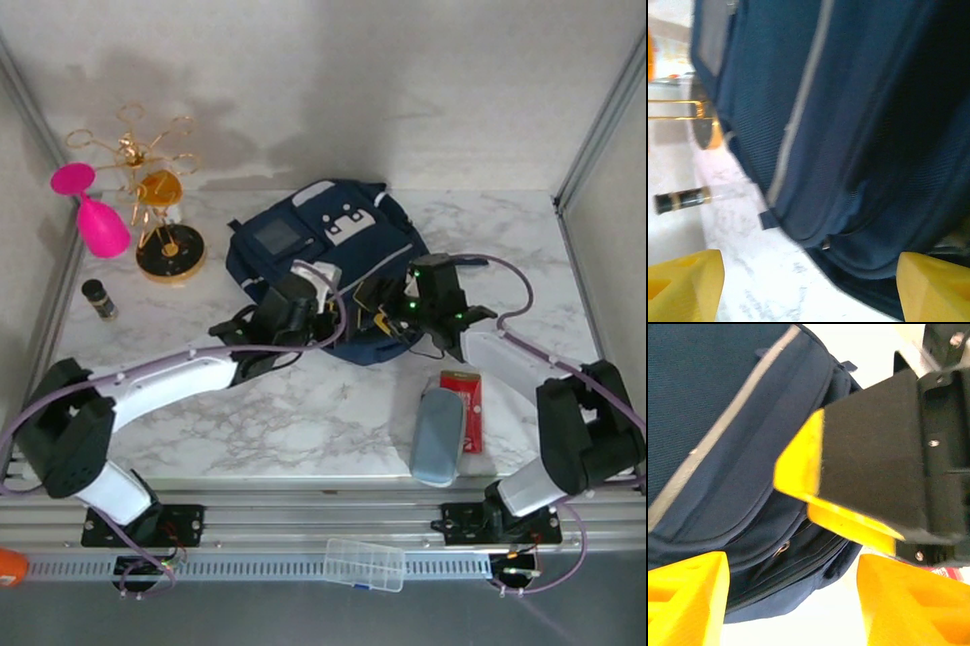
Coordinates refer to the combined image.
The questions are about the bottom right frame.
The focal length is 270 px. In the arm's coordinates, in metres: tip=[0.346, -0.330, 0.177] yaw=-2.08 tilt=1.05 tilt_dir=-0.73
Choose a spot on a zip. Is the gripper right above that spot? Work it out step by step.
Zip: at (785, 546)
Spot straight below the gripper: (739, 594)
Gap right in the image: about 0.030 m
Gap up in the image: about 0.035 m
Image right, in the arm's axes = (cos(yaw), sin(yaw)) = (cos(-2.08), sin(-2.08)) = (-0.487, -0.873)
Image up, in the arm's axes = (-sin(yaw), cos(yaw)) = (0.873, -0.487)
Move = gap right * image right + gap up * image up = 0.030 * (-0.487, -0.873) + 0.035 * (0.873, -0.487) = (0.016, -0.043) m
New position = tip + move = (0.346, -0.330) + (0.016, -0.043) = (0.362, -0.373) m
Length of the move = sqrt(0.016^2 + (-0.043)^2) = 0.046 m
Lined up (within 0.02 m)? 0.046 >= 0.02, so no
